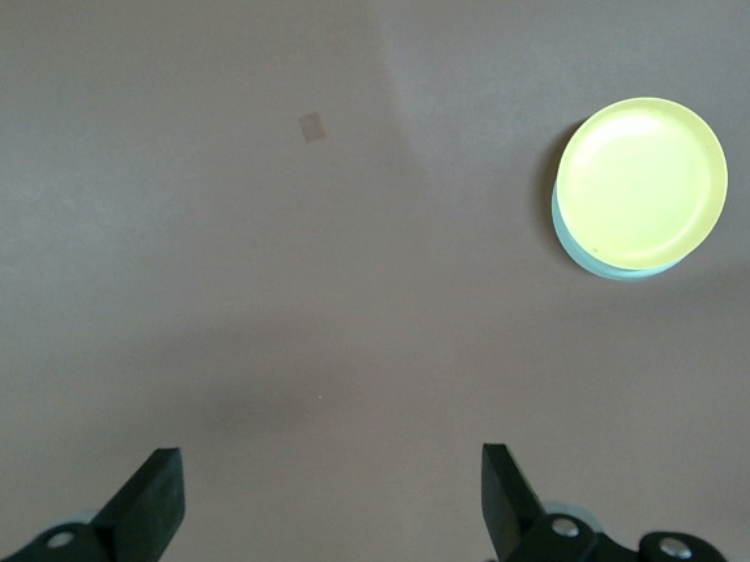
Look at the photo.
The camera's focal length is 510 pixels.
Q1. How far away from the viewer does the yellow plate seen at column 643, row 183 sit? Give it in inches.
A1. about 22.0 in

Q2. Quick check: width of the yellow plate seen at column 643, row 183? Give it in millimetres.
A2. about 188 mm

